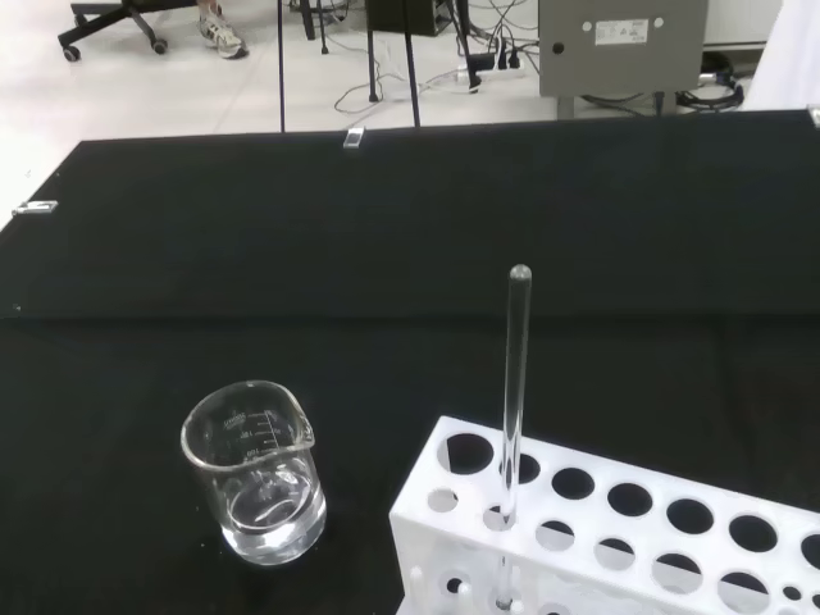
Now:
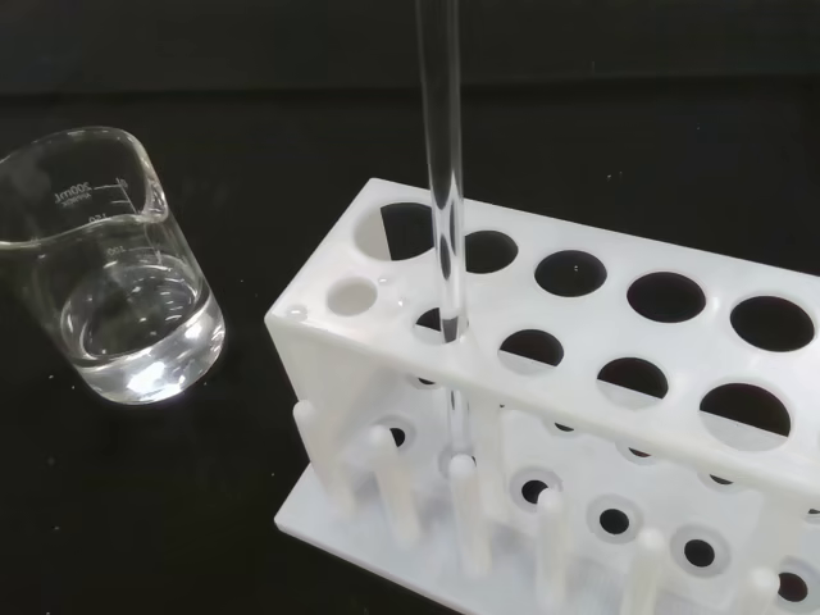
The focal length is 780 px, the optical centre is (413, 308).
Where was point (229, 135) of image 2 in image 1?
[306, 352]
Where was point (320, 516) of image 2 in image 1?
out of view
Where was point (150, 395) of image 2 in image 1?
[280, 558]
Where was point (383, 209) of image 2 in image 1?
[450, 437]
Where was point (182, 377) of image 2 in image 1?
[301, 545]
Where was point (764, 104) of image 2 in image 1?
[686, 334]
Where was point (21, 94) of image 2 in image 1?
[136, 315]
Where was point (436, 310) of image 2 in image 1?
[496, 508]
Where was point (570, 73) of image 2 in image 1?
[551, 306]
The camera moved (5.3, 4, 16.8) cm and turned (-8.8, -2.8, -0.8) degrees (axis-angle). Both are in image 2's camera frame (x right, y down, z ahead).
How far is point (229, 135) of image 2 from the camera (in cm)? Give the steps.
In image 1: (306, 352)
Lens distortion: small
Without the rotation = (306, 352) rotated by (8.8, 2.8, 0.8) degrees = (345, 231)
Disparity in x = 345 - 229 = 116 px
Pixels from centre = 345 - 413 = -68 px
Depth = (focal length * move right - pixels from centre * move ahead) / disparity = (780 * 5.3 - (-68) * 16.8) / 116 = (4134 - (-1142.4)) / 116 = 5276.4 / 116 = 45.5 cm
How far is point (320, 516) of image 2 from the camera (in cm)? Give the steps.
In image 1: out of view, so can't triangulate
Depth by eye ~ 28.6 cm
